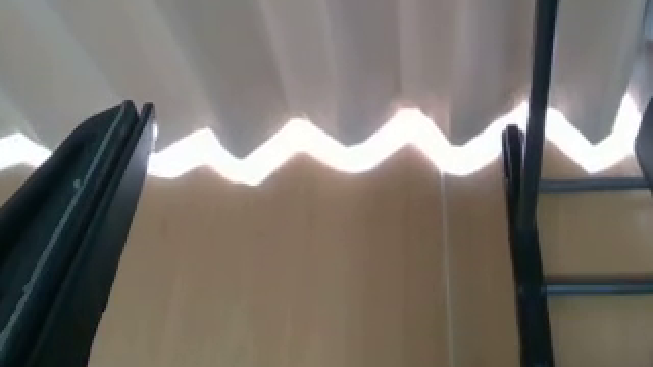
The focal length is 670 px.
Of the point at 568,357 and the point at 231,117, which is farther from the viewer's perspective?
the point at 231,117

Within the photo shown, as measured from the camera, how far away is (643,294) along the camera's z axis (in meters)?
0.845

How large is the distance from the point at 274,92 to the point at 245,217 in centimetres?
19.8

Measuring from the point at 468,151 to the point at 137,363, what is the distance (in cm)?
56.2

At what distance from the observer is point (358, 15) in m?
0.829

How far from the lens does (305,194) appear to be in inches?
40.11

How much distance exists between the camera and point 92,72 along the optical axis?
0.944 metres

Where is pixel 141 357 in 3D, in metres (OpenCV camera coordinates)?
(-0.253, 0.238, 0.932)

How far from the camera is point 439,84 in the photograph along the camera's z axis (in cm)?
92.5

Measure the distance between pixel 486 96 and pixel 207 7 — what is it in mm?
407

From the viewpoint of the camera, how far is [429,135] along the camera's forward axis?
101.2 centimetres

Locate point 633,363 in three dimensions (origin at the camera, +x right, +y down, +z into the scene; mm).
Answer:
(370, 217, 800)

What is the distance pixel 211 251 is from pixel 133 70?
0.286m

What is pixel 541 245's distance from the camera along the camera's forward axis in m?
0.906

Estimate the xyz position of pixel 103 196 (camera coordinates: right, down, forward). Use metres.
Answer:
(-0.054, 0.003, 0.163)

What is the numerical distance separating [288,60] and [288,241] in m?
0.265

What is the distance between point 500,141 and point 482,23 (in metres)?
0.228

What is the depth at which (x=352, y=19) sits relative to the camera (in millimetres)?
837

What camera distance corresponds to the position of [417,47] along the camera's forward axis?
2.830ft
